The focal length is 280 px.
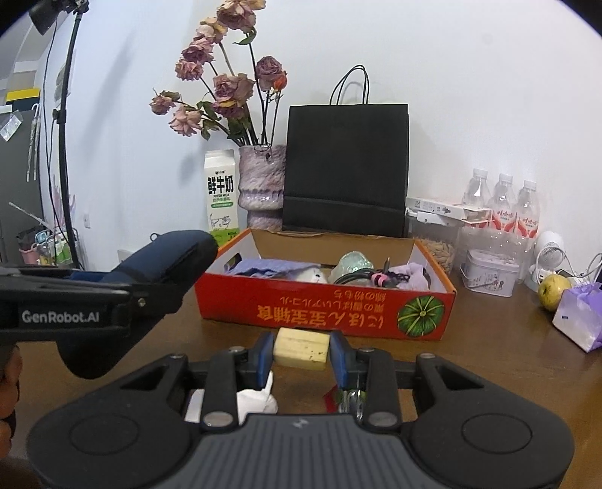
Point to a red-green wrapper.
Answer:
(346,395)

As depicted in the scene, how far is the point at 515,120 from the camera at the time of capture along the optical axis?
40.4cm

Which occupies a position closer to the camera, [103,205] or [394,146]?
[394,146]

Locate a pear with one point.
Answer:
(552, 285)

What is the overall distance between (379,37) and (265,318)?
65.0 centimetres

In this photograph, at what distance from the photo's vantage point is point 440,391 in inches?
2.52

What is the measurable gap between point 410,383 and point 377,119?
0.49 metres

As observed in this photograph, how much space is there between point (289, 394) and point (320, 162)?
44.0 cm

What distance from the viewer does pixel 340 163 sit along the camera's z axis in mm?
514

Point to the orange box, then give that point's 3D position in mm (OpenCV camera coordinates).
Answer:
[327, 308], at (29, 44, 326)

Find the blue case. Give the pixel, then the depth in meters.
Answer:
(149, 269), 0.158 meters

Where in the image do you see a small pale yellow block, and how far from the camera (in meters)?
(302, 347), 0.124 meters

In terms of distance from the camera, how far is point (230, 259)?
1.453 feet

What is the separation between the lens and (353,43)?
1.600 ft

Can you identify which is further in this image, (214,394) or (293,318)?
(293,318)

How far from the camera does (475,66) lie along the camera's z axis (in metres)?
0.40

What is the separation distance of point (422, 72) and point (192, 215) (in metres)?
0.80

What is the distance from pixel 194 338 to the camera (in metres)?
0.33

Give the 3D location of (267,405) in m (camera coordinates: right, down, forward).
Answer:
(-0.030, 0.118, 0.223)

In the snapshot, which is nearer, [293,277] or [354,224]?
[293,277]

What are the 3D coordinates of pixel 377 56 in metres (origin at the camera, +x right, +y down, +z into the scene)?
(0.171, -0.488, 0.482)

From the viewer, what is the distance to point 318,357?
12.0cm
